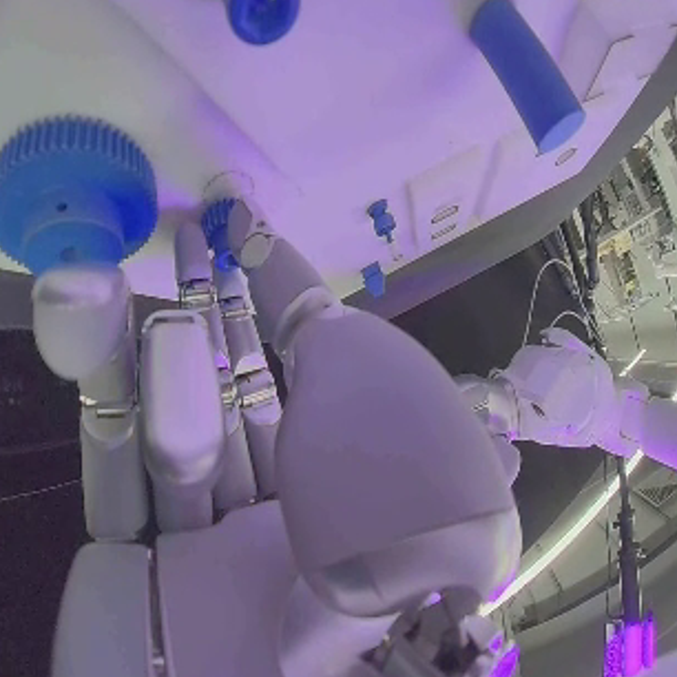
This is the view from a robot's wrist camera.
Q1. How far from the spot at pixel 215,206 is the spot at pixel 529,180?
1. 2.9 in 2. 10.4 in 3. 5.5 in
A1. 2

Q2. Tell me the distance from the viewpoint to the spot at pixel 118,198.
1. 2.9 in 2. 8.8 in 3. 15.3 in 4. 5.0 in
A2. 1

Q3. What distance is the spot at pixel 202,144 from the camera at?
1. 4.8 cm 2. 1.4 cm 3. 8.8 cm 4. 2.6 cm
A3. 3

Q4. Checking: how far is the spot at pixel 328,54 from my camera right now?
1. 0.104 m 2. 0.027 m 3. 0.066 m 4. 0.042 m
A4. 3

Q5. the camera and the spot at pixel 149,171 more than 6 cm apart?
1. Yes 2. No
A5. 1

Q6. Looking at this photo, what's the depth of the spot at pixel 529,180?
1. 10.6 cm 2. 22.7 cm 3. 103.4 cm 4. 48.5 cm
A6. 2

